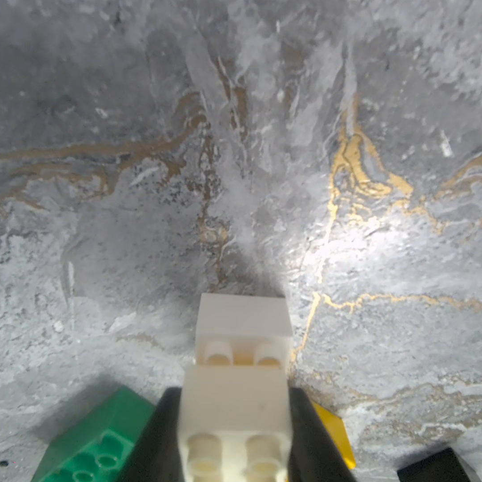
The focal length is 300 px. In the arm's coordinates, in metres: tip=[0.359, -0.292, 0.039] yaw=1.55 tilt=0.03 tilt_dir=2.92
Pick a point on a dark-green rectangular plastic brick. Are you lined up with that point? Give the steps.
Dark-green rectangular plastic brick: pixel (84, 458)
Spot straight below the gripper: (238, 411)
Offset right in the image ~ -0.064 m
Offset up in the image ~ -0.042 m
Image right, in the arm's axes = (cos(yaw), sin(yaw)) = (cos(1.55), sin(1.55)) = (0.021, 1.000)
Image up, in the arm's axes = (-sin(yaw), cos(yaw)) = (-1.000, 0.021)
Move = offset right * image right + offset up * image up = -0.064 * (0.021, 1.000) + (-0.042) * (-1.000, 0.021) = (0.041, -0.065) m
Goal = tip + move = (0.359, -0.292) + (0.041, -0.065) = (0.400, -0.357) m
Length of the move = sqrt(0.041**2 + (-0.065)**2) = 0.077 m
Lined up (within 0.02 m)? 0.077 >= 0.02, so no
